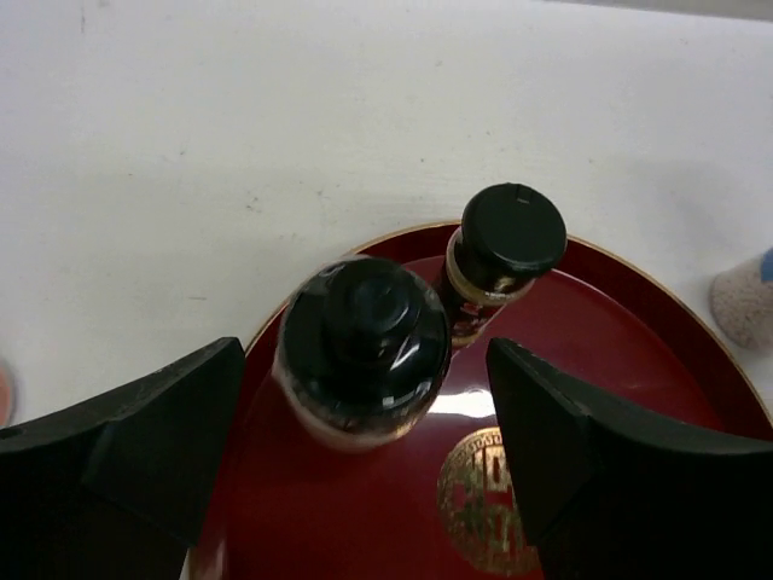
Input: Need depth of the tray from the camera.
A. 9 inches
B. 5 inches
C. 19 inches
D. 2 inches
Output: A. 9 inches
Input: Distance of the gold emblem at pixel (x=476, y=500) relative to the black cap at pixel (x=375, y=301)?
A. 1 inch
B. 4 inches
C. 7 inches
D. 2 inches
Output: C. 7 inches
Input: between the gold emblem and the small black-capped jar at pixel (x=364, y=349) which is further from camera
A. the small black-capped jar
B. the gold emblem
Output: B. the gold emblem
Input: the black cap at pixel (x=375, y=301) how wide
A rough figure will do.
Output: 1 inch
